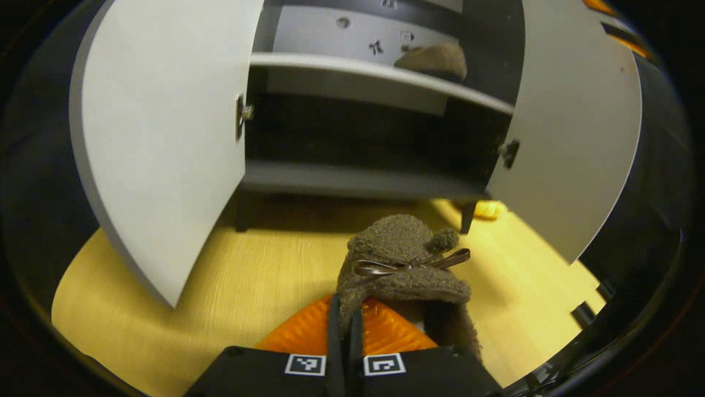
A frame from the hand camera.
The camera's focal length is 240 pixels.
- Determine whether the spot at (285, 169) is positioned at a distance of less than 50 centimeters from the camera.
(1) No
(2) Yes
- 2
